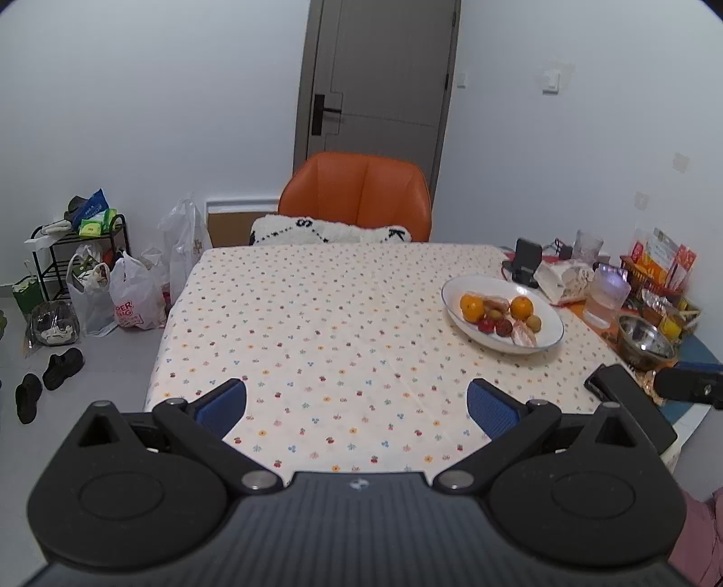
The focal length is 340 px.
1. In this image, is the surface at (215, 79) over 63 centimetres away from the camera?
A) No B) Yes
B)
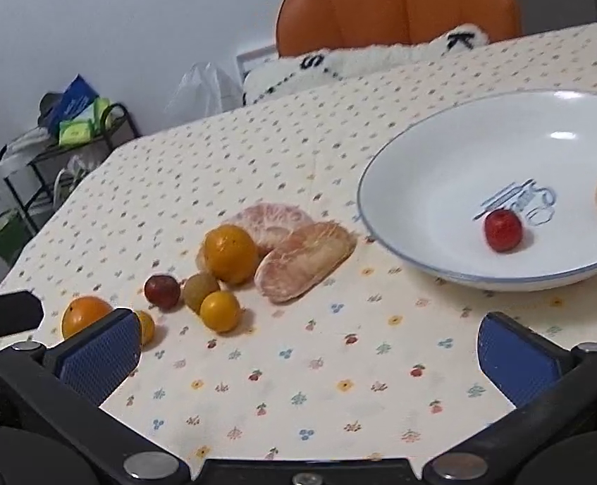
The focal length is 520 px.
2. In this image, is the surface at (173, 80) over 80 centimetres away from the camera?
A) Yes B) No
A)
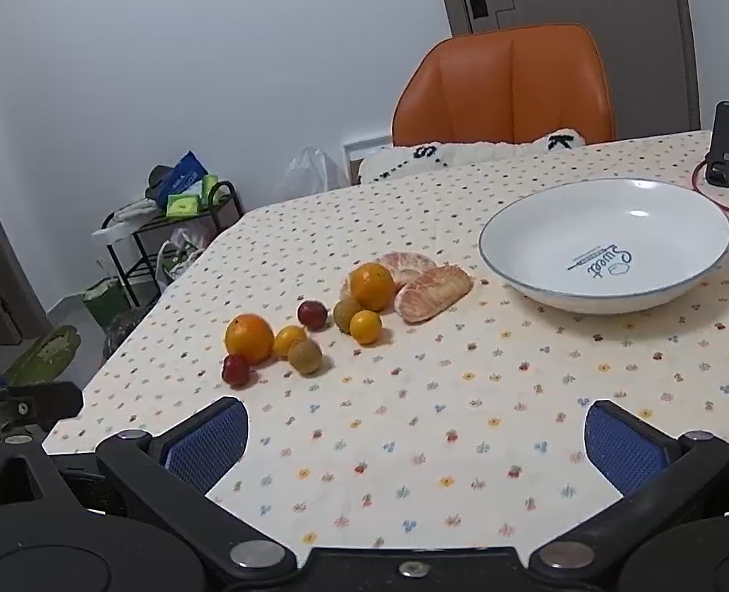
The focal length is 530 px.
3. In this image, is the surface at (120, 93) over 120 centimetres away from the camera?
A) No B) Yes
B)
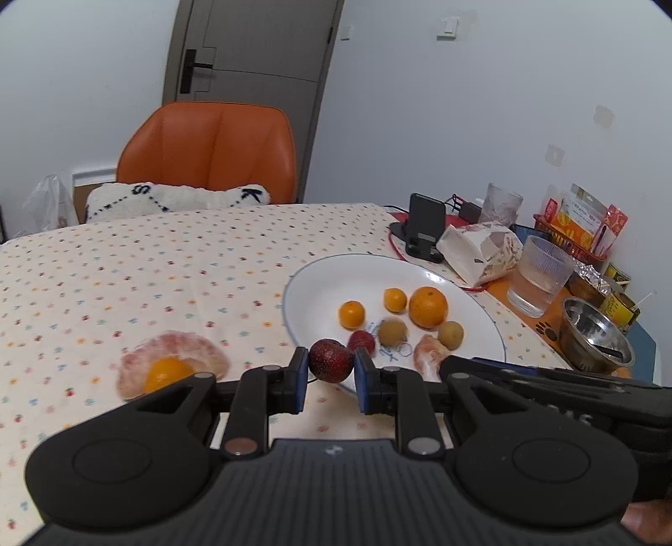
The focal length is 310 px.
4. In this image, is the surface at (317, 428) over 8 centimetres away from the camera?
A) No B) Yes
B)
